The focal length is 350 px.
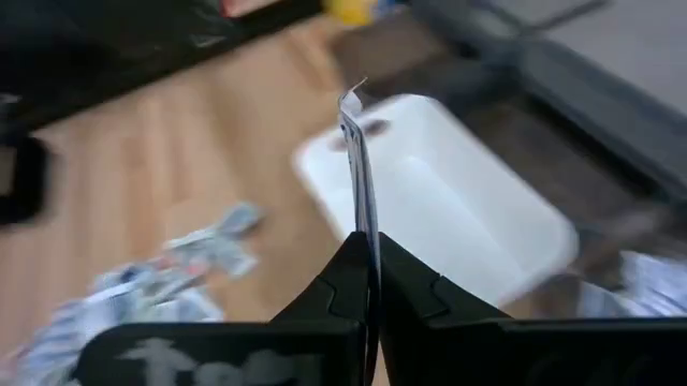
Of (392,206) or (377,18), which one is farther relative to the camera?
(377,18)

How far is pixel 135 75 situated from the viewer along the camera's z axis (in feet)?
1.861

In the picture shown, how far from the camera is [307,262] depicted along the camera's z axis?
0.340m

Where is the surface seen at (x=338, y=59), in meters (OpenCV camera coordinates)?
(-0.002, -0.198, 0.518)

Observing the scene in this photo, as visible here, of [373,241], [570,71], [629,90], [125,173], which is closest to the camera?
[373,241]

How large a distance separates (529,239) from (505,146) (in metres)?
0.143

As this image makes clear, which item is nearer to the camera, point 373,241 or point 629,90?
point 373,241

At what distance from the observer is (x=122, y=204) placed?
0.430m

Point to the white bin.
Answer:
(451, 204)

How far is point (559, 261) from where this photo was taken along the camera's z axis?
0.727 ft

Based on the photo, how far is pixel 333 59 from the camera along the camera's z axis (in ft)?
1.714

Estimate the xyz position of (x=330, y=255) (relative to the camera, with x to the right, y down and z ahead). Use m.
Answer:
(-0.010, 0.061, 0.340)

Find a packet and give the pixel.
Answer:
[357, 171]

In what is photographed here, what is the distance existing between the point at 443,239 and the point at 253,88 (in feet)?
1.171

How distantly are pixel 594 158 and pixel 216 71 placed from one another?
530mm

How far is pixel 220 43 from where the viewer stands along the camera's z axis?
1.912 ft

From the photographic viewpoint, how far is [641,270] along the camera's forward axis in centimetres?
25.4

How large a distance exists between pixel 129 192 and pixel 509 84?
1.557 ft

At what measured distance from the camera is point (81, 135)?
0.529m
